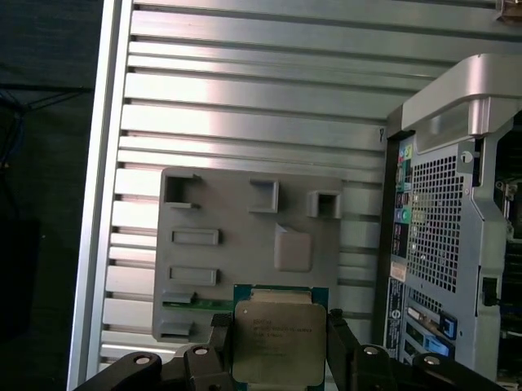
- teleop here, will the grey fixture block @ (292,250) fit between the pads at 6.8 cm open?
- yes
